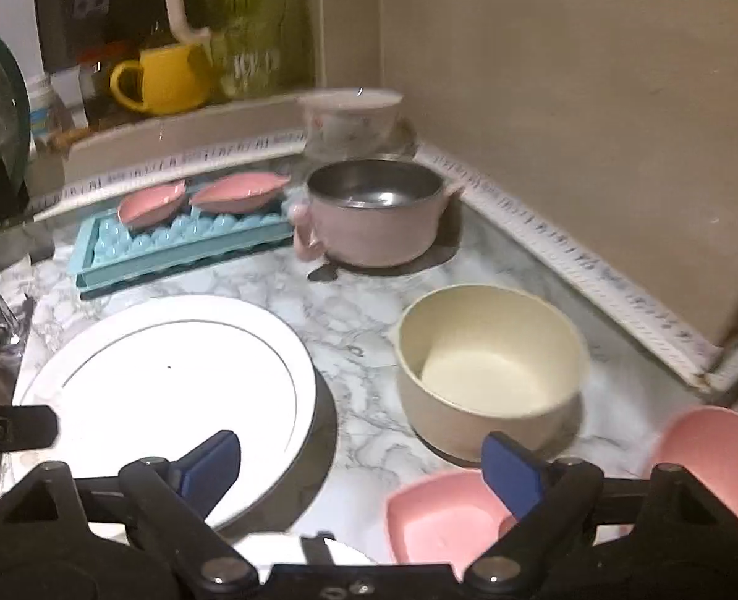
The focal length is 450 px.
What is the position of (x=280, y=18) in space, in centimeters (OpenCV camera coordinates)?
(-10.3, -33.9, 47.2)

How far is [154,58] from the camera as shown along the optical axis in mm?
431

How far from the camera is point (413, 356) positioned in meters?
0.293

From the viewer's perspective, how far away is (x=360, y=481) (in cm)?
24.8

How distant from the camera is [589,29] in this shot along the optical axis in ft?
0.800

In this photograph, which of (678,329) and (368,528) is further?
(678,329)

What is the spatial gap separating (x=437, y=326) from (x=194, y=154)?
0.378m

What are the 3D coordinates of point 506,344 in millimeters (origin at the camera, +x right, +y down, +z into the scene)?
(96, 30, 312)

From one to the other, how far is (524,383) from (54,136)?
1.824 ft

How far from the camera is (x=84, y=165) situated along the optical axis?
0.451 m

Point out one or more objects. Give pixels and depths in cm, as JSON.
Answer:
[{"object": "pink bowl", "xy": [725, 477], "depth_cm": 20.5}, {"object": "cream bowl", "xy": [489, 373], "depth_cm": 31.6}, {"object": "pink-sided steel pot", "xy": [373, 217], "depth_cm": 36.8}, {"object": "pink heart dish", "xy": [441, 515], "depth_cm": 22.4}, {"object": "floral bowl", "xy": [350, 114], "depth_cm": 43.5}, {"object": "small white plate", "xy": [280, 549], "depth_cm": 20.5}]

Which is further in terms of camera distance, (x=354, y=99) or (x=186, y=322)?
(x=354, y=99)

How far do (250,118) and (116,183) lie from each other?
178 mm

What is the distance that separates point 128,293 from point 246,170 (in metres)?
0.216

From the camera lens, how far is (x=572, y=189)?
0.313 meters

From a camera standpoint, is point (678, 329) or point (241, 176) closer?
point (678, 329)

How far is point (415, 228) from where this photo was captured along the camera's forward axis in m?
0.388

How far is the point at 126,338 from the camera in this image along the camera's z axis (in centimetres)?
31.2
